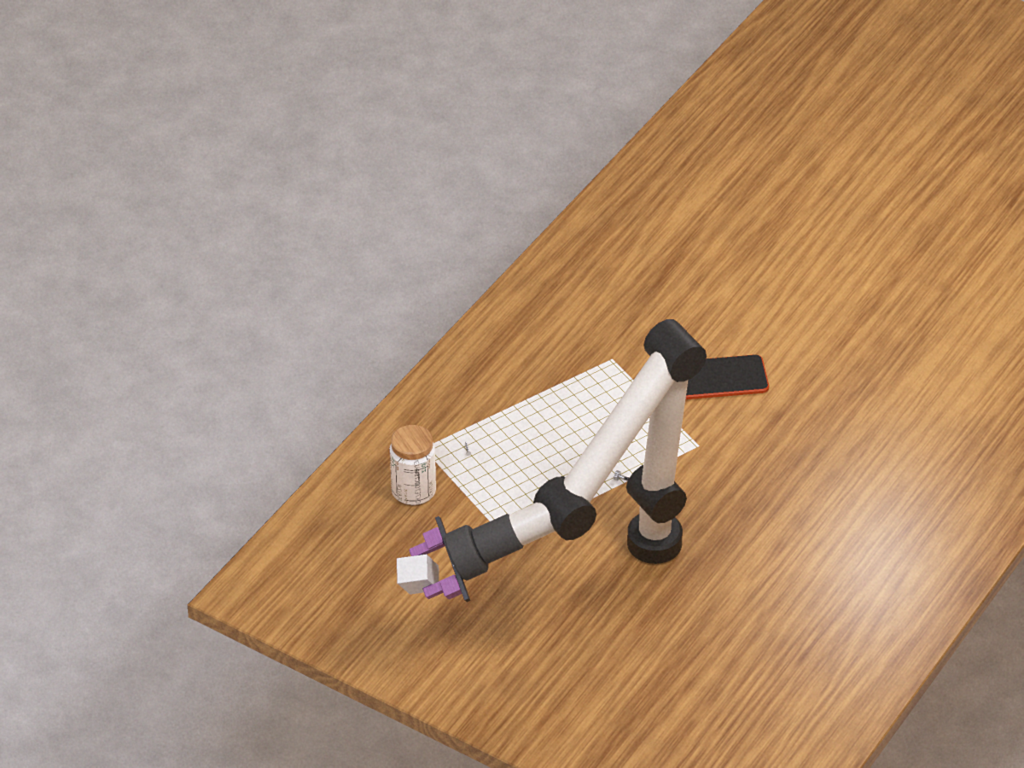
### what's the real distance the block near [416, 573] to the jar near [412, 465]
The distance is about 0.31 m.

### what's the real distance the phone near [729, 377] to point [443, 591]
The distance is about 0.71 m.

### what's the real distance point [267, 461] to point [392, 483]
The distance is about 0.96 m.

